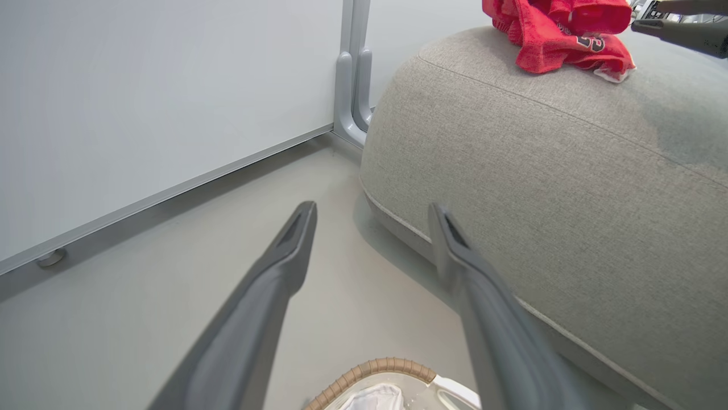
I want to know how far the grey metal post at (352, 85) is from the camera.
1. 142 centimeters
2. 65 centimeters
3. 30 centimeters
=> 2.
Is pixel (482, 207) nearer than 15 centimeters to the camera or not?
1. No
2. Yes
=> 1.
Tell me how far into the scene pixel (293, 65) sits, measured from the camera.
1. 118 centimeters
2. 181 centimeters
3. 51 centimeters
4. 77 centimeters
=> 3.
